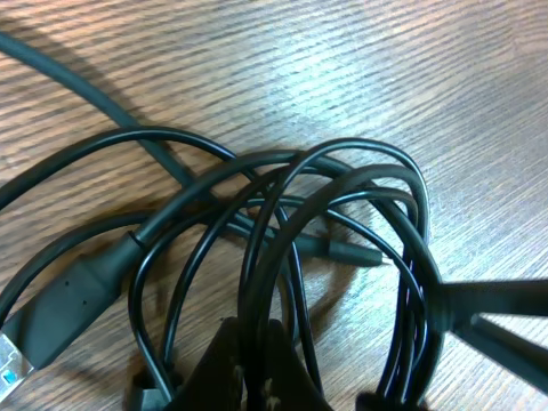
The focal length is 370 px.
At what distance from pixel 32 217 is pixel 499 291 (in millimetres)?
130

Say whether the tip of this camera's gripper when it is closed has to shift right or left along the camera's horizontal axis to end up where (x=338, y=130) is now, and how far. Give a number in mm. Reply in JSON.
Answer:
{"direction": "right", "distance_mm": 29}

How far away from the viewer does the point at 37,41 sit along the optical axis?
0.273ft

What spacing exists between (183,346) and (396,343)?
77mm

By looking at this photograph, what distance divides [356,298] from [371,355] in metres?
0.032

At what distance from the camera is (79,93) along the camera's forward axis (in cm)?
8.8

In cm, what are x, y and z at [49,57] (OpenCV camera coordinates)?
(-5.2, -3.4, 8.3)

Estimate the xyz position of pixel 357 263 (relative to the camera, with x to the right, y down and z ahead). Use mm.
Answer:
(32, 22, 146)

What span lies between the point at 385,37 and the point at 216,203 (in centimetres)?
9.1

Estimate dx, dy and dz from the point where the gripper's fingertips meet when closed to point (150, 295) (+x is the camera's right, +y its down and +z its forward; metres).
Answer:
(-0.031, -0.008, 0.012)

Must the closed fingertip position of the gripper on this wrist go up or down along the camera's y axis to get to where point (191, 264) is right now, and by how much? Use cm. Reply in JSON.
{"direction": "up", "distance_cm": 1.8}

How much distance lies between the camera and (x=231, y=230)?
11.3 cm

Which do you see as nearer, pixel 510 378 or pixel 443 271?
pixel 443 271

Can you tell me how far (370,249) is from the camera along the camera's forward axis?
148 mm

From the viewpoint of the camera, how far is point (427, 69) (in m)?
0.154

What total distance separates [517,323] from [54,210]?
10.34 inches

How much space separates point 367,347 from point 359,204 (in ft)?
0.217

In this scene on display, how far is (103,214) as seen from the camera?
97mm

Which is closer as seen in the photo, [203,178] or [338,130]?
[203,178]

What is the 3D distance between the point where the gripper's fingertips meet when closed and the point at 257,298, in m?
0.017

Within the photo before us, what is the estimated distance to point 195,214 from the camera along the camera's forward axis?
10.4cm

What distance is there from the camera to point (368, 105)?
0.140 m

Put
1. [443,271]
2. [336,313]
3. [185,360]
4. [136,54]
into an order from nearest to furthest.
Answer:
1. [136,54]
2. [185,360]
3. [336,313]
4. [443,271]

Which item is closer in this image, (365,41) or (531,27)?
(365,41)

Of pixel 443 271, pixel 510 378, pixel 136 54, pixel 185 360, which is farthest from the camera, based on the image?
pixel 510 378

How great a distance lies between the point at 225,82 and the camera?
0.359ft

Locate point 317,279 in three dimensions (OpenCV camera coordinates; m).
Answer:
(0.016, 0.028, 0.141)
